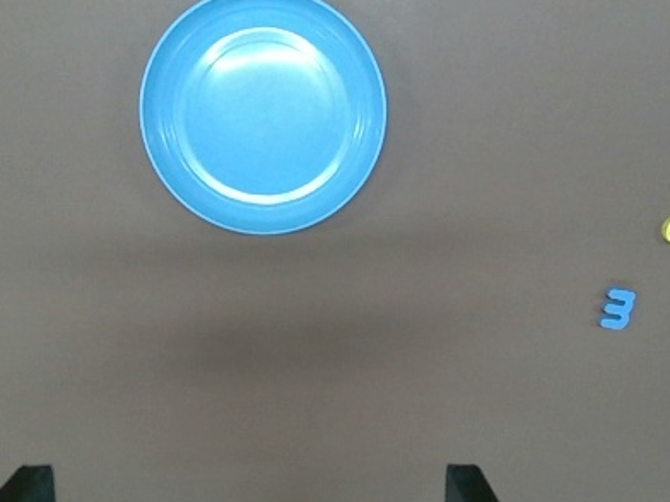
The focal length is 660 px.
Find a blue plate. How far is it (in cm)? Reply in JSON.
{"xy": [264, 103], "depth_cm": 54.6}
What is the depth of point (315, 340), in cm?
59.3
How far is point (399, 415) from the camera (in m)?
0.61
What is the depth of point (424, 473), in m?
0.62
